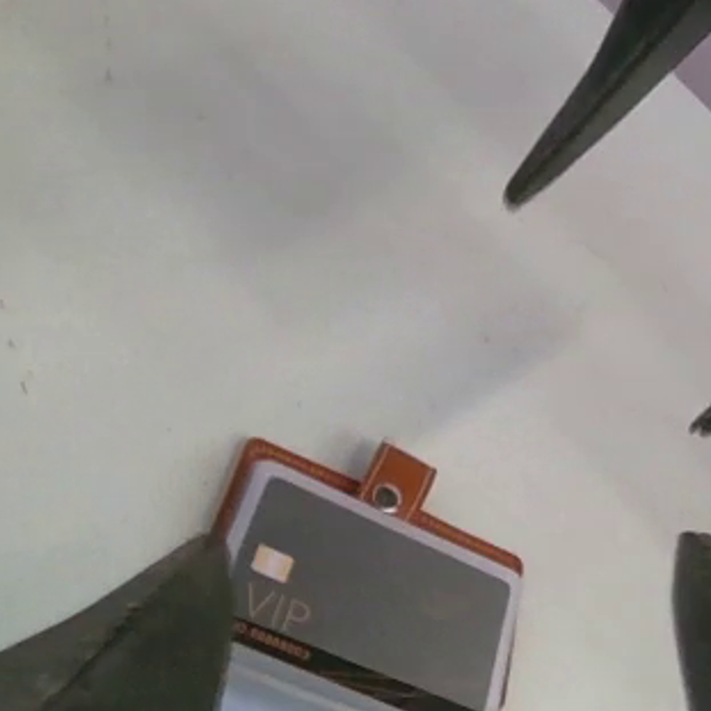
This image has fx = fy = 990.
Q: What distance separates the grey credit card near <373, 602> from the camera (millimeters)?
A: 292 mm
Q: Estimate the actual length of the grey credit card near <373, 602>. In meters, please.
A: 0.09 m
